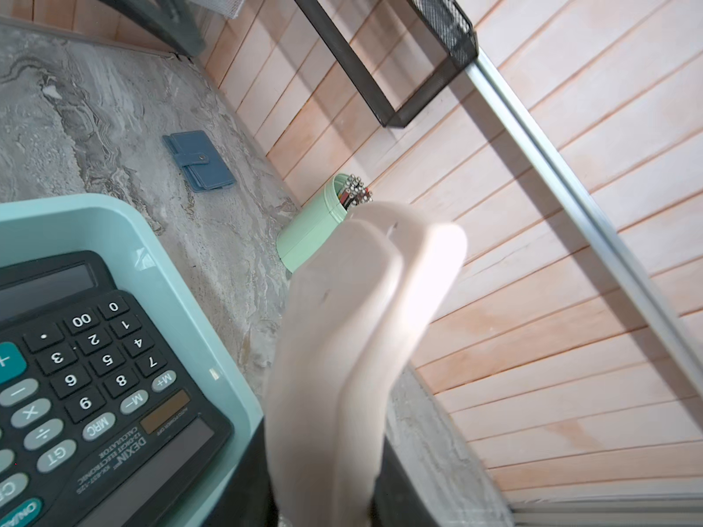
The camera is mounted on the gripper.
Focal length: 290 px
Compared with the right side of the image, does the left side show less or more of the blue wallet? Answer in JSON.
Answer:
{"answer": "more"}
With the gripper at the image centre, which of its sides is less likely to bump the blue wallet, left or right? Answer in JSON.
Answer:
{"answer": "right"}
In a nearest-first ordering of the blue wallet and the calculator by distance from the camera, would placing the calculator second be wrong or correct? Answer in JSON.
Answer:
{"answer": "wrong"}
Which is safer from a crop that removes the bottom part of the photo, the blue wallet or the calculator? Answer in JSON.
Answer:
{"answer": "the blue wallet"}
